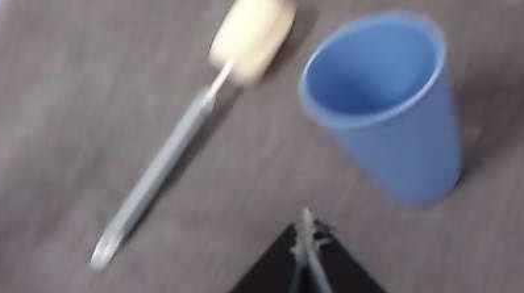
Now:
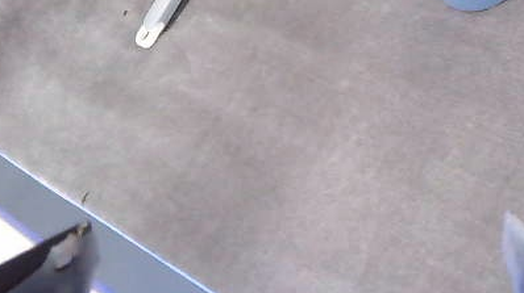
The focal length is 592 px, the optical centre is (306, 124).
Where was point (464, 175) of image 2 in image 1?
out of view
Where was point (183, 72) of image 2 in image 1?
[137, 287]
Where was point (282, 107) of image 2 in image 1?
out of view
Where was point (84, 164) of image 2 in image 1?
out of view
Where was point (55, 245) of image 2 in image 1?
on the gripper
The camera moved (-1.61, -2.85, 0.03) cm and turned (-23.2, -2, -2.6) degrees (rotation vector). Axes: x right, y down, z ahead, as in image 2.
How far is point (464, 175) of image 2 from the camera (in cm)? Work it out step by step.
Same point in image 1: out of view, so can't triangulate
Estimated depth: about 34.5 cm
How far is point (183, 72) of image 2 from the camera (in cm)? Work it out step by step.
Same point in image 1: (137, 287)
Lens distortion: small
With the camera's turn undone = (137, 287) rotated by (23.2, 2, 2.6) degrees = (162, 35)
Parallax in y = 35 - 72 = -37 px
Pixels from centre = 35 - 124 = -89 px
Depth = (focal length * move down - pixels from centre * move ahead) / parallax = (592 * (-2.85) - (-89) * 0.03) / (-37) = (-1687.2 - (-2.67)) / (-37) = -1684.53 / (-37) = 45.5 cm
